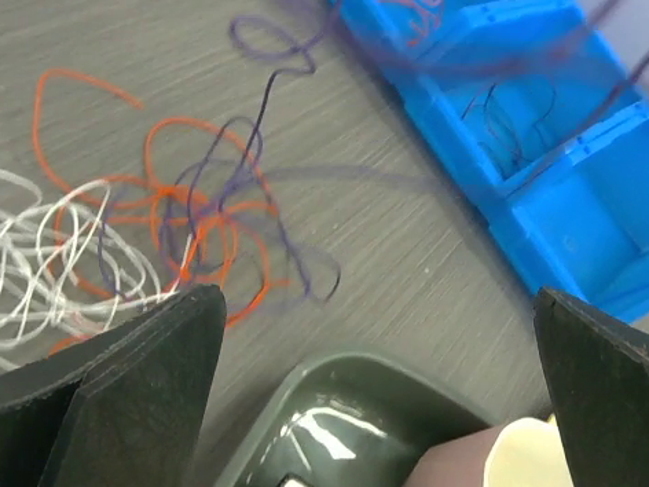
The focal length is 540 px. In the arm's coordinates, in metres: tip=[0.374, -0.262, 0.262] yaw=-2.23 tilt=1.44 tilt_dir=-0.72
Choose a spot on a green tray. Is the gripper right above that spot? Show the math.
Green tray: pixel (351, 420)
Going straight down, the gripper lands at: (203, 443)
Offset right in the image ≈ 0.097 m
Offset up in the image ≈ 0.023 m
Image right, in the arm's axes = (cos(yaw), sin(yaw)) = (cos(-2.23), sin(-2.23)) = (-0.612, -0.790)
Image up, in the arm's axes = (-sin(yaw), cos(yaw)) = (0.790, -0.612)
Move = offset right · image right + offset up · image up = 0.097 · (-0.612, -0.790) + 0.023 · (0.790, -0.612) = (-0.041, -0.091) m
Target = tip + move = (0.374, -0.262) + (-0.041, -0.091) = (0.333, -0.353) m
Length of the move = √((-0.041)² + (-0.091)²) = 0.100 m
Lined up (within 0.02 m)? 0.100 ≥ 0.02, so no
